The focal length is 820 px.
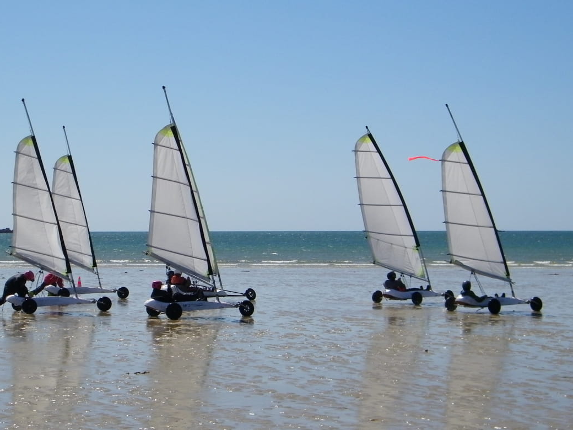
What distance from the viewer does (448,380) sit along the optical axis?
1335 centimetres

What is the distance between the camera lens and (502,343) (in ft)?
58.8

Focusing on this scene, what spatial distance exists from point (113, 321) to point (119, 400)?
10538mm

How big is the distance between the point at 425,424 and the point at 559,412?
2.12m

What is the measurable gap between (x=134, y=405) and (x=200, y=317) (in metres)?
11.5

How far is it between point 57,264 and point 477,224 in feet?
45.2

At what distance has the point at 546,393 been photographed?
1237 centimetres

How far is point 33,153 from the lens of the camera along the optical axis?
24.8 metres

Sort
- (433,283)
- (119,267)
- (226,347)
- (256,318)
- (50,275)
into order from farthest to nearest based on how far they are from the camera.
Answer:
(119,267) > (433,283) > (50,275) > (256,318) > (226,347)

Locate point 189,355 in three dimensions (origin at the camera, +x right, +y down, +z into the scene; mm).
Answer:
(-1843, 2657, 15431)

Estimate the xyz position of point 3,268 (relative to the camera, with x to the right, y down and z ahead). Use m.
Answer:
(-18.55, 3.49, 52.88)

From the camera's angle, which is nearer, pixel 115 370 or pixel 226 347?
pixel 115 370

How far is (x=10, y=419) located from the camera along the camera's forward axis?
9.94 metres

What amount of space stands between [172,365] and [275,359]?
1965 mm

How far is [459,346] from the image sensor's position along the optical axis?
17.4m

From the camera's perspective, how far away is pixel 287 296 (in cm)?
3032

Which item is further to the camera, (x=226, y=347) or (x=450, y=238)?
(x=450, y=238)

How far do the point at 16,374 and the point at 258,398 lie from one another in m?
4.18

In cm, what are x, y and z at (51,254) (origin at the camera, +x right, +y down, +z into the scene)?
(-729, 124, 2509)

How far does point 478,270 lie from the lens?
1099 inches

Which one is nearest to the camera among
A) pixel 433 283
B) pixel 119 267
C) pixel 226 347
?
pixel 226 347

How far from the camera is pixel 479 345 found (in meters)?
17.6

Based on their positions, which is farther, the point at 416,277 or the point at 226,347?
the point at 416,277
